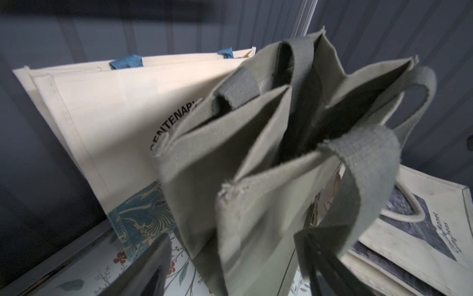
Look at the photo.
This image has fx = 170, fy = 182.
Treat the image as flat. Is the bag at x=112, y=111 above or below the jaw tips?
The bag at x=112, y=111 appears above the jaw tips in the image.
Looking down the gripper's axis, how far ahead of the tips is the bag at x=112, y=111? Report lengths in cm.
The approach depth from the fingertips to the bag at x=112, y=111 is about 10.8 cm.
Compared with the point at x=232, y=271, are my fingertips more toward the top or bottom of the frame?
The fingertips are nearer the top of the frame than the point at x=232, y=271.
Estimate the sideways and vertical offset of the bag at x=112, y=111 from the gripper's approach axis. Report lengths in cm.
The alignment correction needed for the bag at x=112, y=111 in the gripper's own frame is 13.0 cm to the left and 4.1 cm up.
